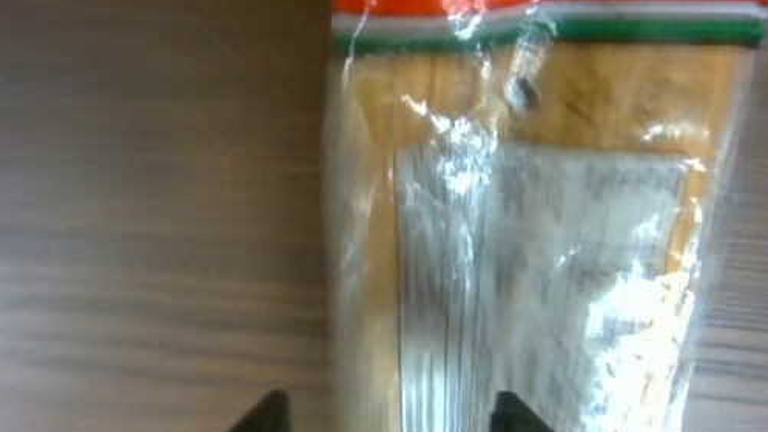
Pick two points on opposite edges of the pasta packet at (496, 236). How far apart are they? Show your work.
Actual size: about 9.7 cm
Endpoints: (327, 236), (705, 236)
Apparent size = 705 - 327 = 378 px
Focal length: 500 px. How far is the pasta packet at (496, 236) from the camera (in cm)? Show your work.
Depth = focal length * actual size / apparent size = 500 * 9.7 / 378 = 12.8 cm
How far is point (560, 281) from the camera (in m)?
0.126
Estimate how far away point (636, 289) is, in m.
0.127
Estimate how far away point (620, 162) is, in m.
0.116
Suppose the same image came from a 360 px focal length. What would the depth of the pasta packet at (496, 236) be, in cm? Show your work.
Depth = focal length * actual size / apparent size = 360 * 9.7 / 378 = 9.2 cm
